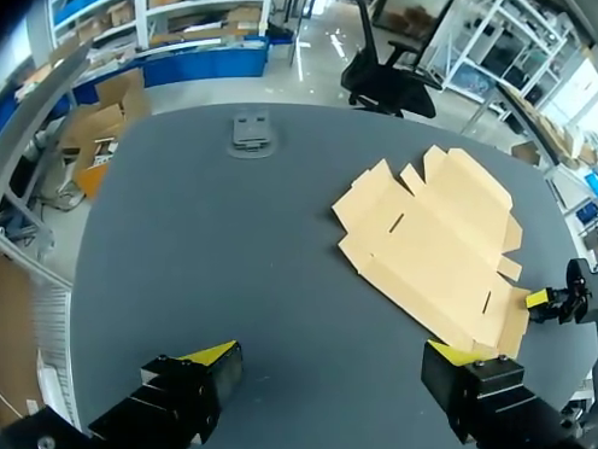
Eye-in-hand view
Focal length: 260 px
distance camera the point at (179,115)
16.4 inches.

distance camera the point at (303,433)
7.8 inches.

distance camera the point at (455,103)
90.5 inches.

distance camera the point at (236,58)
66.2 inches.

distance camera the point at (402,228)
13.6 inches.

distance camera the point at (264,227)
12.5 inches.

